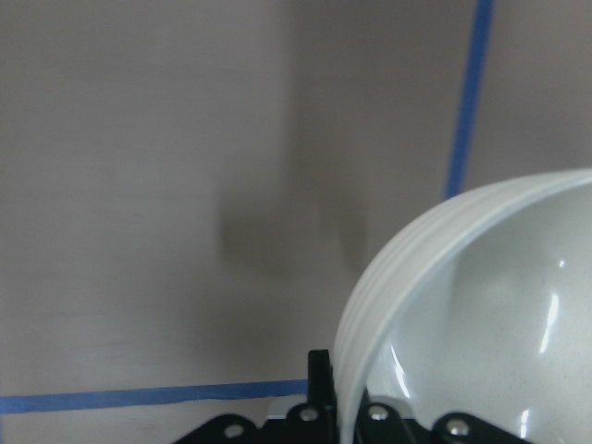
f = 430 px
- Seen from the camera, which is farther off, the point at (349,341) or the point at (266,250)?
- Ranking the point at (349,341) and the point at (266,250) by depth, the farther comes out as the point at (266,250).
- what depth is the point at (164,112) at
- Seen from the camera, the point at (164,112) lies at a depth of 20.2 cm.
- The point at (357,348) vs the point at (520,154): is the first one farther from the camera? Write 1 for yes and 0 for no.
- 0
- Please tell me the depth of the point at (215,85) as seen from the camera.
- The estimated depth of the point at (215,85) from the camera is 20.3 cm.
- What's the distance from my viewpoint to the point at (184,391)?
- The distance between the camera and the point at (184,391) comes out to 23.5 cm.
